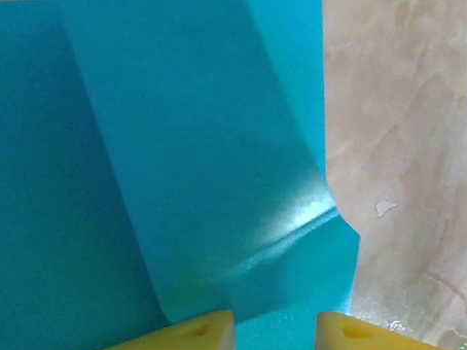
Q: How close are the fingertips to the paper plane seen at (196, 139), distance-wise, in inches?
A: approx 1.9 inches
